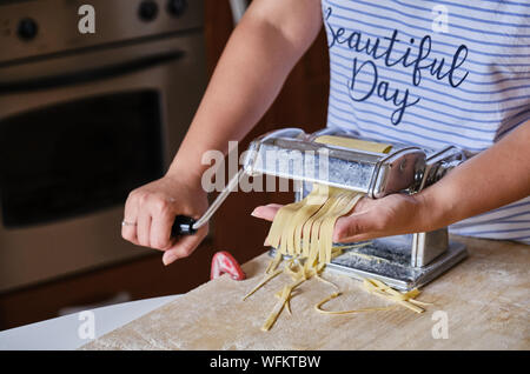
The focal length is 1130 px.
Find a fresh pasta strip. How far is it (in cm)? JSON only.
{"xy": [393, 294], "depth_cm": 112.2}
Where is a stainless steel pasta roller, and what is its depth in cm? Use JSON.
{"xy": [372, 182], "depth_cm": 108.2}
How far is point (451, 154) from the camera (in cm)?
117.2
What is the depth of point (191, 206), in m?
1.20
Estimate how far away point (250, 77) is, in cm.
130.5
